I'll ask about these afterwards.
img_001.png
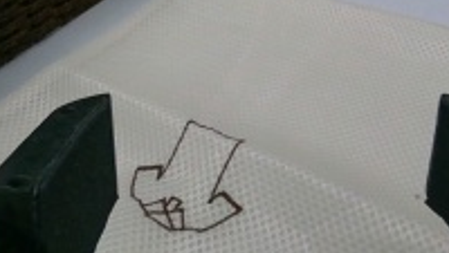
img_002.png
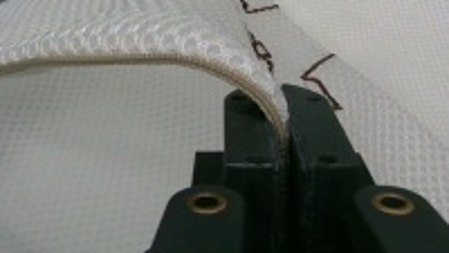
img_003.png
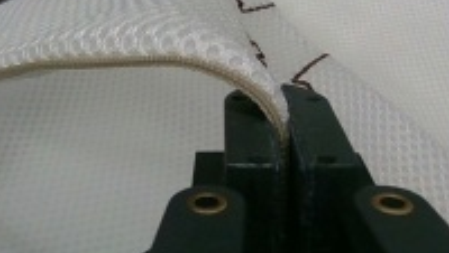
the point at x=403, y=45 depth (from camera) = 263 mm
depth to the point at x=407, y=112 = 231 mm
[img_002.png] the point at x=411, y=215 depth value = 68 mm
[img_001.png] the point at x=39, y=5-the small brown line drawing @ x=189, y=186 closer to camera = The small brown line drawing @ x=189, y=186
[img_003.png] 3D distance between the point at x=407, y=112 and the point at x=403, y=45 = 50 mm
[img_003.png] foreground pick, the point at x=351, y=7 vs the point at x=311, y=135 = The point at x=311, y=135
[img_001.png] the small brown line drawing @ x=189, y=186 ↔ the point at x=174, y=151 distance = 25 mm
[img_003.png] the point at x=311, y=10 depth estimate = 279 mm
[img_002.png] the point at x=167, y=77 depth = 237 mm
